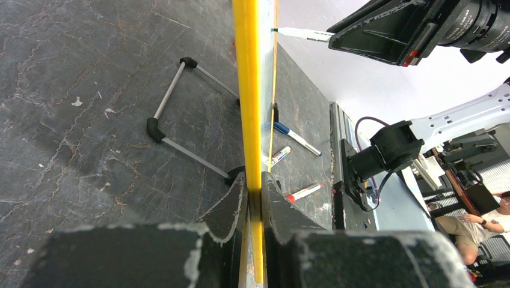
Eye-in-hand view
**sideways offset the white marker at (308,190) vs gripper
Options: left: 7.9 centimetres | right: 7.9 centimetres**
right: 7.9 centimetres

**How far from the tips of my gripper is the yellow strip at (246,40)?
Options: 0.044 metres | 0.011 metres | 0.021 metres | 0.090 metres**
0.090 metres

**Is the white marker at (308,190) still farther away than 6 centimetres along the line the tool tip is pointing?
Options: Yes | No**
Yes

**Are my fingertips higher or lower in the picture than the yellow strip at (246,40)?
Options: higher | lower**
lower

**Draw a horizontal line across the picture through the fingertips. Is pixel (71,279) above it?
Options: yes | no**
no

